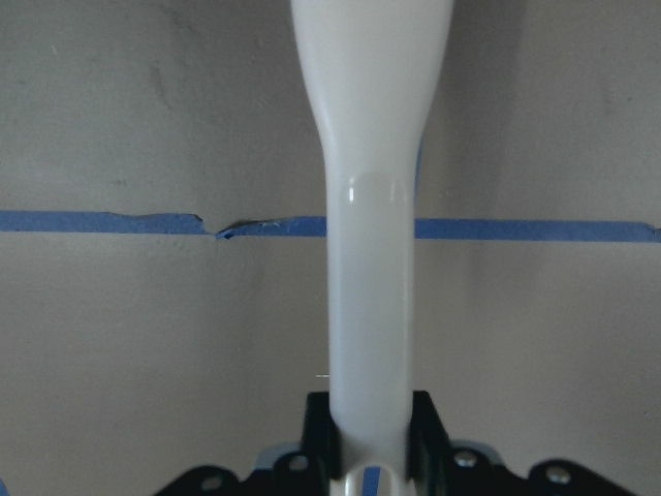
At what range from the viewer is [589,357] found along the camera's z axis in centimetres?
24.4

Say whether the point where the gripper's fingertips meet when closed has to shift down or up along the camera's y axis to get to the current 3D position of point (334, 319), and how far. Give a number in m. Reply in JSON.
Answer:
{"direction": "up", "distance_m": 0.038}

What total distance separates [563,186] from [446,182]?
48 millimetres

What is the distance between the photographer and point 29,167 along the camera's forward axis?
0.620 ft

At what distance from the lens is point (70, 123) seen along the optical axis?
0.18 metres

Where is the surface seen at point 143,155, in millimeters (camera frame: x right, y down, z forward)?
(-76, -35, 186)

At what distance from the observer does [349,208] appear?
5.25 inches

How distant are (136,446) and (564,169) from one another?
10.71 inches

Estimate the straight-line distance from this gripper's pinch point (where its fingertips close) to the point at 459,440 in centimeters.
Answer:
14.4

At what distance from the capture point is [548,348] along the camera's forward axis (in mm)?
240

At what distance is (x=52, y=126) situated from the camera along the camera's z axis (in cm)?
18.0

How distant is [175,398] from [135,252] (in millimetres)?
94

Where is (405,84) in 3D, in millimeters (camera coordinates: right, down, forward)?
(18, -43, 128)

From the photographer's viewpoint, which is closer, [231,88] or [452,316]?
[231,88]

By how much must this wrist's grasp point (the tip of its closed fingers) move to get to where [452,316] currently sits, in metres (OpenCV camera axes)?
(0.045, -0.026, 0.070)

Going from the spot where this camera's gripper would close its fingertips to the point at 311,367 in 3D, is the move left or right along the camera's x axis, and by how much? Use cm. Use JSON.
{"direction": "left", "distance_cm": 2.4}

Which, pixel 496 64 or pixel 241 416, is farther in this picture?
pixel 241 416

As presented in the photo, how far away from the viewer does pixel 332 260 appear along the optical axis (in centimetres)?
13.9

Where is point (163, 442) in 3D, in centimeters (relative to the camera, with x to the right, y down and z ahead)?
(-10.1, 11.6, 27.9)

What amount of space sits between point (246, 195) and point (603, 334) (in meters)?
0.18

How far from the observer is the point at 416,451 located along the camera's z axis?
138mm

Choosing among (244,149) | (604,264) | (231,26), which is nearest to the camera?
(231,26)

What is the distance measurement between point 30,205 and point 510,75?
7.73 inches

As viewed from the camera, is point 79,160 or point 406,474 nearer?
point 406,474

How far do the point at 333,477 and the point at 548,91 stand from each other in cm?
15.1

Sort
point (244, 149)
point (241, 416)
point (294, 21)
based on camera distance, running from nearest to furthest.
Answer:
1. point (294, 21)
2. point (244, 149)
3. point (241, 416)

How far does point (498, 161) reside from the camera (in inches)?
7.40
